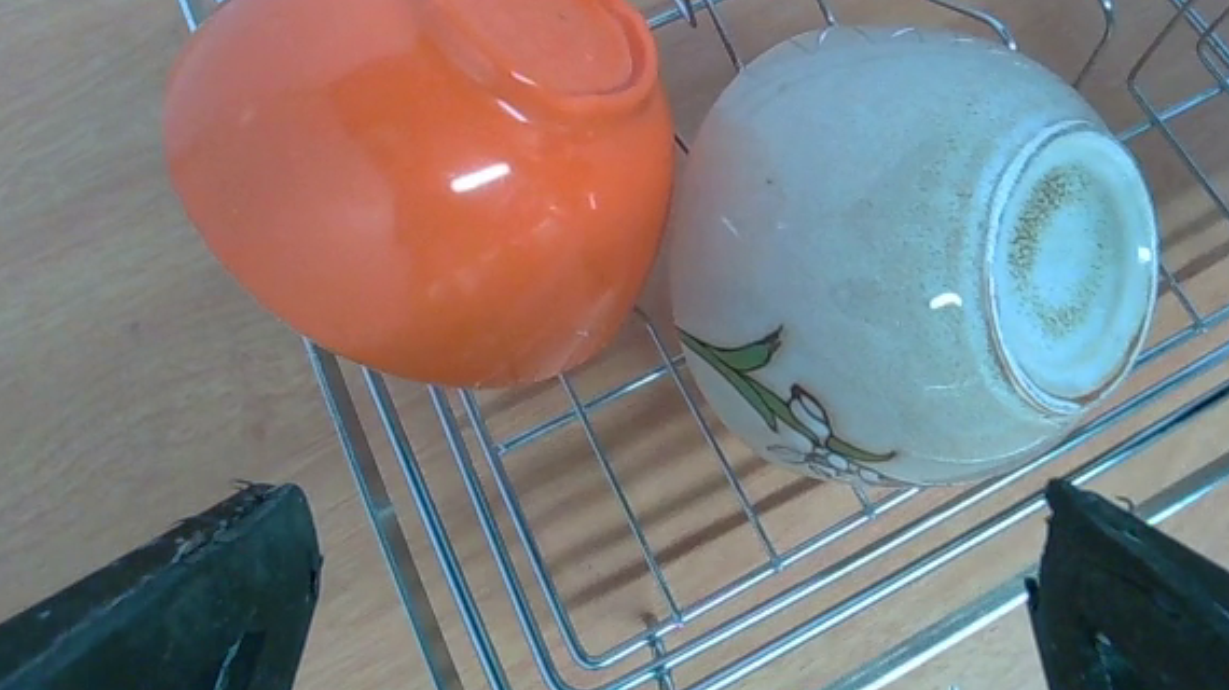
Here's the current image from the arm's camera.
After a vertical flip (top swapped with bottom), which half of the image would the part of the orange bowl at [380, 48] be in, left or right? Answer in JSON.
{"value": "left"}

For someone facing the lens head-on, which arm, right or left, would have to reach across their body to touch the orange bowl at [380, 48]? Answer in JSON.
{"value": "left"}

Would the white flower-painted bowl at [917, 249] have to move rightward in the picture to reach its centre? Answer in JSON.
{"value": "no"}

